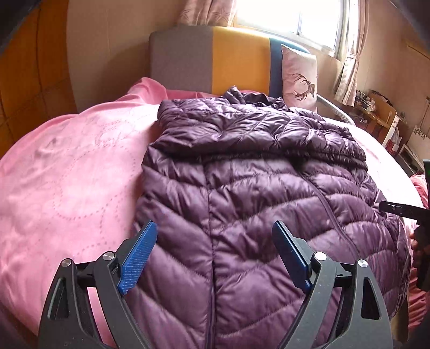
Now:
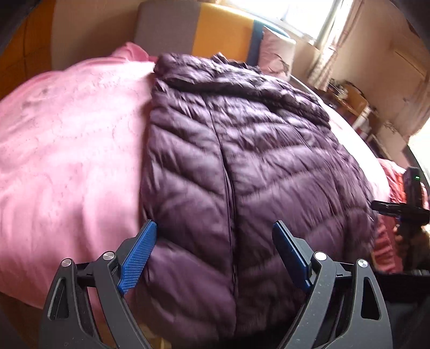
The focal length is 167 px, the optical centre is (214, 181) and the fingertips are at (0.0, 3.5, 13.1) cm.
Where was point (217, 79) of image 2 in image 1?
[223, 134]
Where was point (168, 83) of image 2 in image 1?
[161, 148]
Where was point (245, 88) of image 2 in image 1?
[259, 143]
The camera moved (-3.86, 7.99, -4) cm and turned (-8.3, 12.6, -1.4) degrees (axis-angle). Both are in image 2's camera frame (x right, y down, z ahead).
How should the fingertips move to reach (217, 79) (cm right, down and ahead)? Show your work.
In image 1: (223, 134)
Lens distortion: significant, but it mostly cancels in the depth
With the camera's turn undone = (223, 134) rotated by (8.3, -12.6, 1.4) degrees = (187, 106)
Disparity in x = 187 − 217 = -30 px
Pixels from centre = 187 − 214 = -27 px
Depth = (focal length × move right − pixels from centre × move ahead) / disparity = (167 × (-3.86) − (-27) × (-4)) / (-30) = (-644.62 − 108) / (-30) = -752.62 / (-30) = 25.1 cm
Right of the camera ≈ 0.5 cm
Down from the camera ≈ -17.8 cm
Offset = (right, down, depth) − fingertips = (0.5, -17.8, 25.1) − (0.0, 3.5, 13.1) = (0.5, -21.3, 12.0) cm
Would closing now pinch that exact spot? no
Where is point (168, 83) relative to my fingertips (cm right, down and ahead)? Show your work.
In image 1: (161, 148)
Lens distortion: too large to triangulate
Estimated depth ≈ 22.0 cm
Right of the camera ≈ -7.2 cm
Down from the camera ≈ -15.3 cm
Offset = (right, down, depth) − fingertips = (-7.2, -15.3, 22.0) − (0.0, 3.5, 13.1) = (-7.2, -18.8, 8.9) cm
Would closing now pinch that exact spot? no
